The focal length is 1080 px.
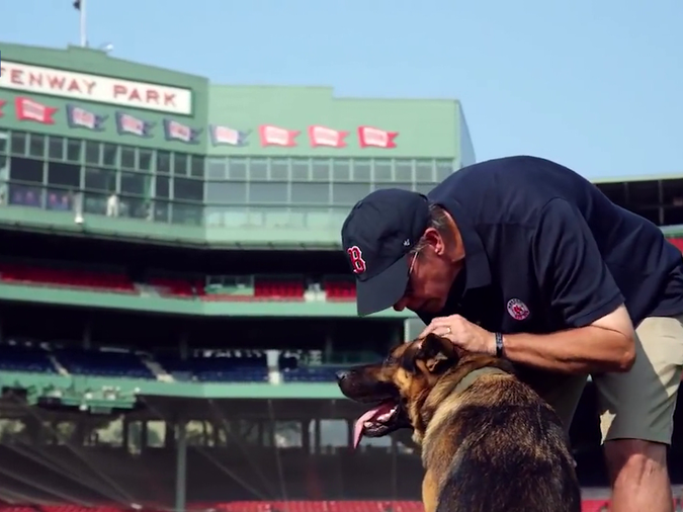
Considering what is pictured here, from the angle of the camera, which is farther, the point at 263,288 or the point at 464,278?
the point at 263,288

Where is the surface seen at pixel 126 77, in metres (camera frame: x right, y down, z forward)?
(-7.32, -6.09, 36.66)

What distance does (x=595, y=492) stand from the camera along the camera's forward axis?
98.1 ft

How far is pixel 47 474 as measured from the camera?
109 feet

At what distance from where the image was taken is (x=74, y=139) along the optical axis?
3608 cm

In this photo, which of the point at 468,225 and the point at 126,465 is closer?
the point at 468,225

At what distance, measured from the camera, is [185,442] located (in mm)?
36654

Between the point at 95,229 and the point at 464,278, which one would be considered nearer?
the point at 464,278

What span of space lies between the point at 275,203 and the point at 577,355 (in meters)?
34.2

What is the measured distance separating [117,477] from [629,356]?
33.0 meters

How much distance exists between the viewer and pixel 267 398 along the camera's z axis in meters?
34.8

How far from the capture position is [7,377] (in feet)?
106

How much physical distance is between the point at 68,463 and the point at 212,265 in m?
8.52

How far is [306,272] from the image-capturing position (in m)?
38.4

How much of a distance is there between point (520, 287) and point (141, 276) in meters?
35.2

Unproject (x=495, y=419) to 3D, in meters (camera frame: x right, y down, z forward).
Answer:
(0.47, 0.50, 3.32)

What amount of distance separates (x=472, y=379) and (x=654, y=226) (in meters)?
1.09

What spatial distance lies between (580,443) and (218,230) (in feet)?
46.2

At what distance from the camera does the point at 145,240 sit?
3567cm

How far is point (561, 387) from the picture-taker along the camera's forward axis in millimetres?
4019

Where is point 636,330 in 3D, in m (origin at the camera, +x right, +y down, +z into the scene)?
(1.07, 0.27, 3.92)
